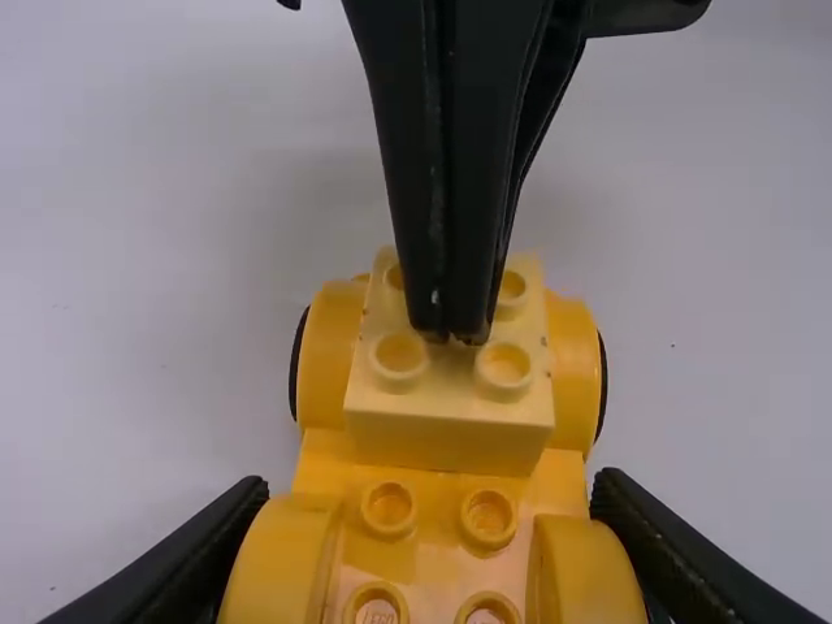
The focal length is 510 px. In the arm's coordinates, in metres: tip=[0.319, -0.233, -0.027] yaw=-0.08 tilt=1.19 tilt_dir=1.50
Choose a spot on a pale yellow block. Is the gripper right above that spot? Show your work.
Pale yellow block: at (449, 414)
Where the gripper would land: (429, 501)
Offset right in the picture ≈ 0.004 m
Offset up in the picture ≈ 0.002 m
Picture right, in the arm's axes = (cos(yaw), sin(yaw)) = (cos(-0.08), sin(-0.08)) = (0.997, -0.080)
Picture up, in the arm's axes = (-sin(yaw), cos(yaw)) = (0.080, 0.997)
Move = offset right × picture right + offset up × picture up = 0.004 × (0.997, -0.080) + 0.002 × (0.080, 0.997) = (0.004, 0.002) m
Target = tip + move = (0.319, -0.233) + (0.004, 0.002) = (0.323, -0.231) m
Length of the move = √(0.004² + 0.002²) = 0.004 m
Lined up (within 0.02 m)? 0.004 < 0.02, so yes
